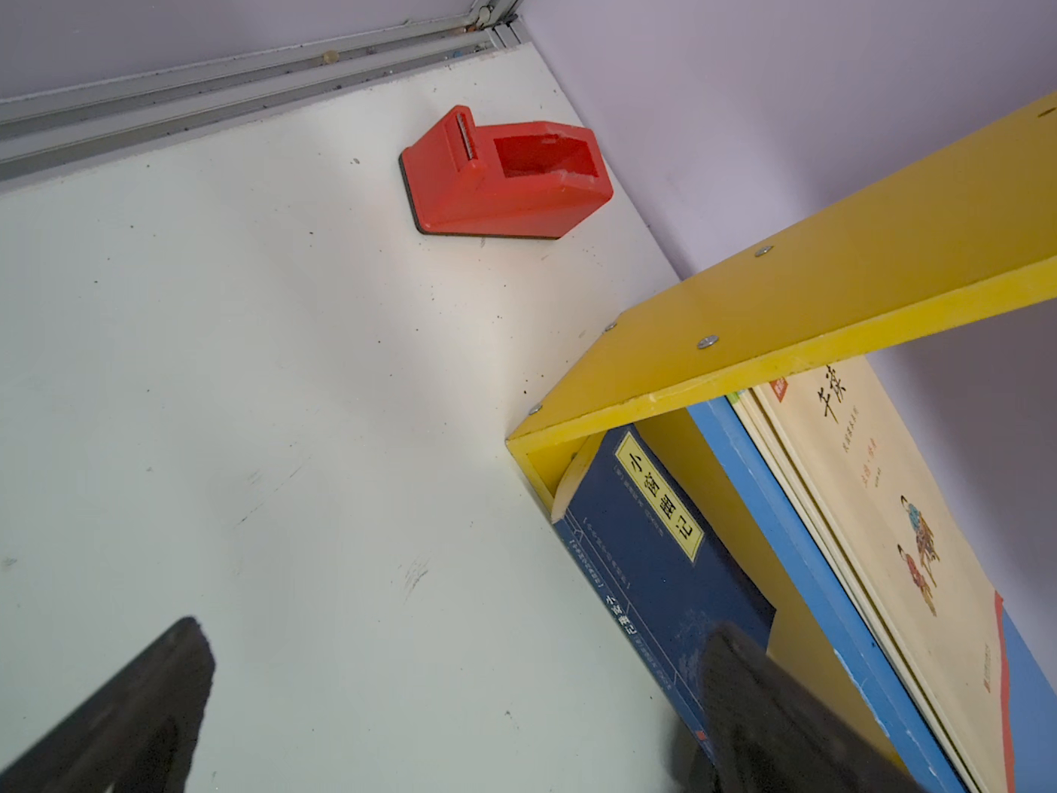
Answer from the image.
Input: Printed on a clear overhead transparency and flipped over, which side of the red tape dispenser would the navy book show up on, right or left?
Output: Left.
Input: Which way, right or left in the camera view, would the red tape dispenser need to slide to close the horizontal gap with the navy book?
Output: Right.
